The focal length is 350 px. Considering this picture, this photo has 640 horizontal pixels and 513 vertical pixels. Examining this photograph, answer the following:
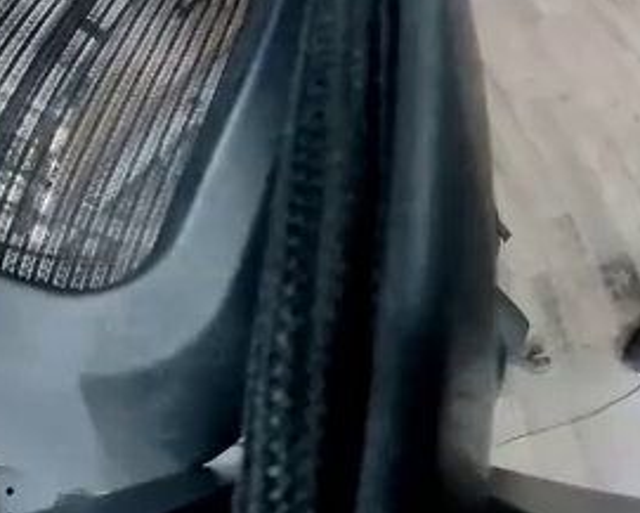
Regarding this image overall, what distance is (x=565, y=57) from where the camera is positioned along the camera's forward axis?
3.293 feet

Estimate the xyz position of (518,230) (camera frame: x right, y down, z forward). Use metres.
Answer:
(0.581, -0.084, 0.961)

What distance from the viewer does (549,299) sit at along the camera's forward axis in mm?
860

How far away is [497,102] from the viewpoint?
110.8cm

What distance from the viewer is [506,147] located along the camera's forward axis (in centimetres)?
104.8

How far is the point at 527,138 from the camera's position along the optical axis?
3.331 ft

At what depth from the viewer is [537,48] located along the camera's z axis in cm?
107.3

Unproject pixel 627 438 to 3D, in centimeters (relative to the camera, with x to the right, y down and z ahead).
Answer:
(76.7, 44.6, 64.5)

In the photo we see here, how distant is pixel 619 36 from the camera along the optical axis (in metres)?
0.903

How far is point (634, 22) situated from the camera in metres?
0.880

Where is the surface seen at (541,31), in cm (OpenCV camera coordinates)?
(80.5, -85.2, 107.8)

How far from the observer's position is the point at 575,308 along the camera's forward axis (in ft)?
2.672

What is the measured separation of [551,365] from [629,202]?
513mm

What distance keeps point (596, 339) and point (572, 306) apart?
0.356 feet

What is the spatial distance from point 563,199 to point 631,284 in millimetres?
309
